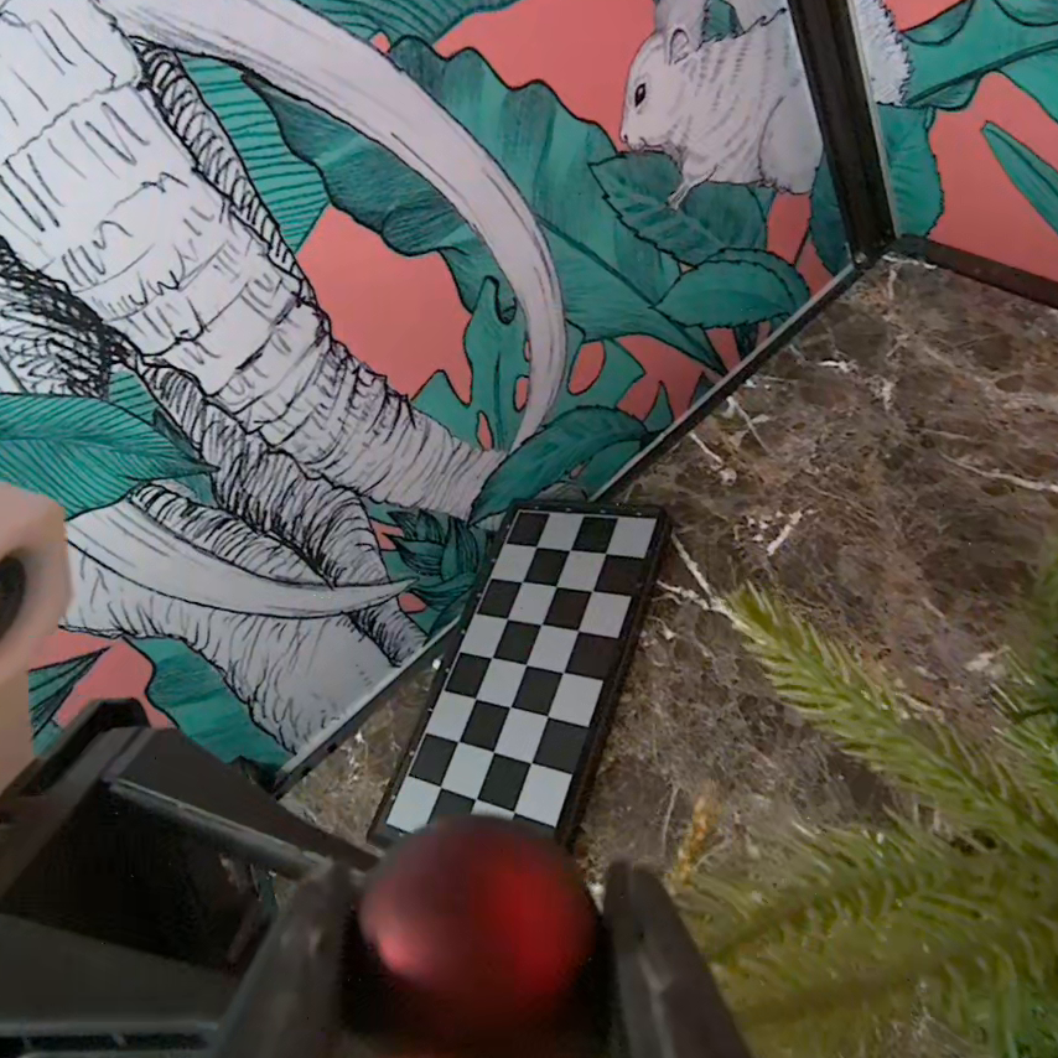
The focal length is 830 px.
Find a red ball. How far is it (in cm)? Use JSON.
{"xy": [478, 919], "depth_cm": 8.3}
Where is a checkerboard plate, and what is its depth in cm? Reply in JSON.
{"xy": [503, 755], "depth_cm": 57.3}
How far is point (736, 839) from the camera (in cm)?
49.0
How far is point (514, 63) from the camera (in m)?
0.57
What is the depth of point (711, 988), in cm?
7.5
